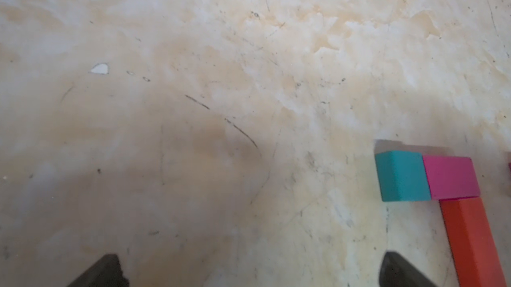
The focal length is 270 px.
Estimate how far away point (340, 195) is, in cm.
16.7
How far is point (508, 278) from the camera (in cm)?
21.3
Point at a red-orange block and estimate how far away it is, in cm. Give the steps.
Position in the image: (470, 238)
Endpoints: (452, 254), (494, 243)
Size in pixels = √((494 − 452)² + (254 − 243)²) = 43 px
Real size ≈ 3.1 cm
Distance from the camera = focal length × real size / size in pixels = 270 × 3.1 / 43 = 19.5 cm
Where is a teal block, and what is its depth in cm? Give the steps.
Position in the image: (403, 183)
Endpoints: (379, 181), (425, 172)
Size in pixels = √((425 − 379)² + (181 − 172)²) = 47 px
Real size ≈ 3.2 cm
Distance from the camera = focal length × real size / size in pixels = 270 × 3.2 / 47 = 18.4 cm
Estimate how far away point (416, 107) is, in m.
0.23
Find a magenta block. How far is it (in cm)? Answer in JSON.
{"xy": [451, 176], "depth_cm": 19.4}
